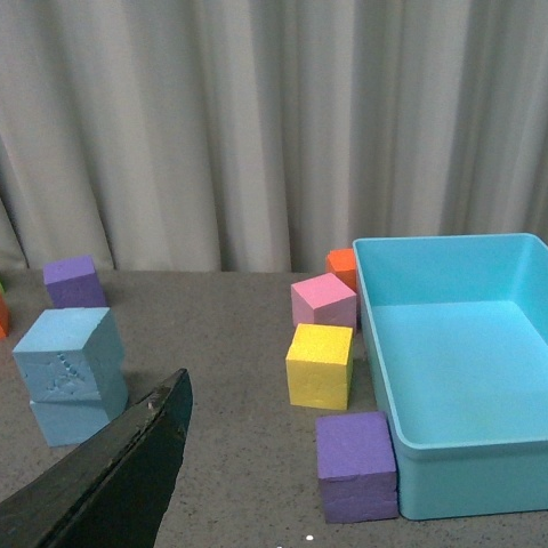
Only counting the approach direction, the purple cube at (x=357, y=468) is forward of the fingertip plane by 145 mm.
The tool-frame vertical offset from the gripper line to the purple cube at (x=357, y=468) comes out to 220 mm down.
